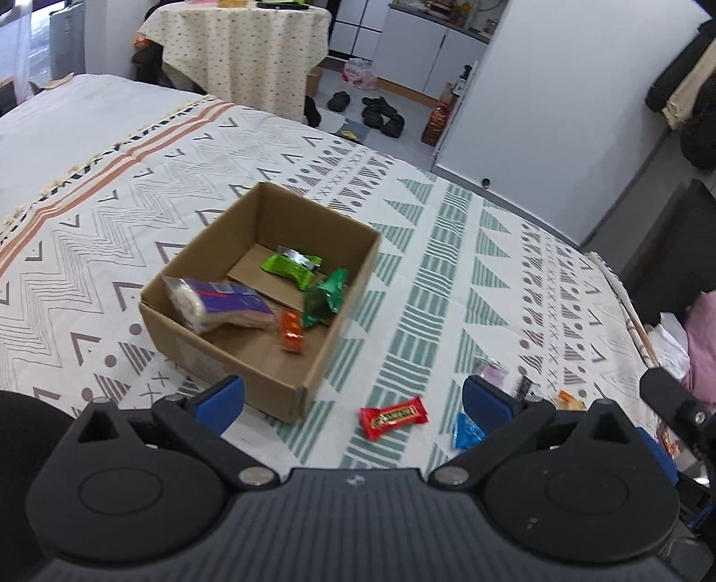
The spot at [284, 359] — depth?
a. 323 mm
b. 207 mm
a.
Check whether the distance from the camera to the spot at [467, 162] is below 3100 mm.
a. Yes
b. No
a.
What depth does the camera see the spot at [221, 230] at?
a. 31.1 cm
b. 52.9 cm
a.
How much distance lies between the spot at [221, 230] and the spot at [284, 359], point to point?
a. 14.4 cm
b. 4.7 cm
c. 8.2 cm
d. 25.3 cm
a.
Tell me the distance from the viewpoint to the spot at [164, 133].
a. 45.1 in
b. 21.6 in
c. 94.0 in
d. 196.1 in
b.
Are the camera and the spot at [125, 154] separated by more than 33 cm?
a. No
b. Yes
b.
